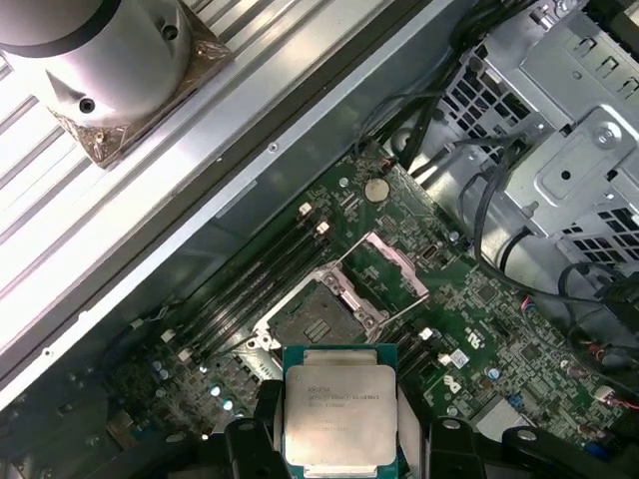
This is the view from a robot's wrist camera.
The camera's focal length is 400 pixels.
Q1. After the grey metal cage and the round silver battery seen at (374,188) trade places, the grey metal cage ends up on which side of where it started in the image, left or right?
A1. left

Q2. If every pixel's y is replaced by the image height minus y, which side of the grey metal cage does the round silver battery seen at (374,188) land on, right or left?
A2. left

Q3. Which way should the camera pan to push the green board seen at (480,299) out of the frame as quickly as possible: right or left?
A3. left

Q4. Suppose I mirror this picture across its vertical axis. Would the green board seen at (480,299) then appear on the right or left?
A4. left

